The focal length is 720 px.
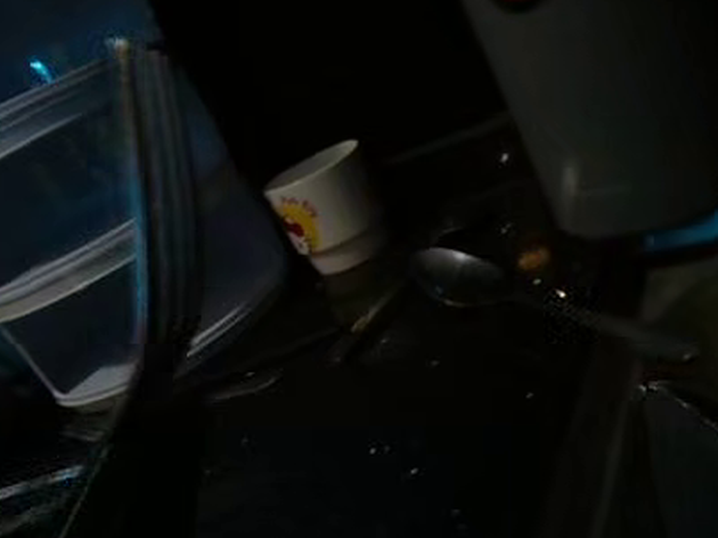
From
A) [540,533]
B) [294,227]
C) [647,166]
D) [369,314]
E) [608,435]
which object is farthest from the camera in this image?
[294,227]

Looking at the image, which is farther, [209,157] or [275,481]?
[209,157]

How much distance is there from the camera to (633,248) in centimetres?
40.4

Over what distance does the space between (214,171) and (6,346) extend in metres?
0.223

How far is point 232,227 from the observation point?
22.14 inches

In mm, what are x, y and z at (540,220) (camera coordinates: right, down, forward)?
(119, -32, 466)

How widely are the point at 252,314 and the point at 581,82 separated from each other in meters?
0.299

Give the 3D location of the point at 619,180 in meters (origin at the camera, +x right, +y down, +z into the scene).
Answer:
(0.138, -0.047, 0.378)

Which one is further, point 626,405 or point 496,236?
point 496,236

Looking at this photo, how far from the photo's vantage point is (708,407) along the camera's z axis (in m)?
0.092

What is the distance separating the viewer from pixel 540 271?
16.00 inches

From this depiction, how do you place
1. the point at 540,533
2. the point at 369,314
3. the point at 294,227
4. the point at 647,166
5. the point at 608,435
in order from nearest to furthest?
the point at 540,533
the point at 608,435
the point at 647,166
the point at 369,314
the point at 294,227

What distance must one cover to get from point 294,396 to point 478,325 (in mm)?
114

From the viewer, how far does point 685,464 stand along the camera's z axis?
9.3 cm

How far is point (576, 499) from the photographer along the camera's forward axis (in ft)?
0.867

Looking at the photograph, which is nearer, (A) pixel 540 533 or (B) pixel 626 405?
(A) pixel 540 533

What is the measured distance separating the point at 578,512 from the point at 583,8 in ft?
0.751

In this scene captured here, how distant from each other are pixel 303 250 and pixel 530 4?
10.80 inches

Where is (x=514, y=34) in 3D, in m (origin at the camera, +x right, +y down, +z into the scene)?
(0.078, -0.118, 0.363)

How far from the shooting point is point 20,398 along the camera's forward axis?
574 millimetres

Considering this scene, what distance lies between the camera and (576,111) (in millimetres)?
369

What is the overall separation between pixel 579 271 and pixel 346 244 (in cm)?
20.7

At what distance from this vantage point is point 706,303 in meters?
0.367
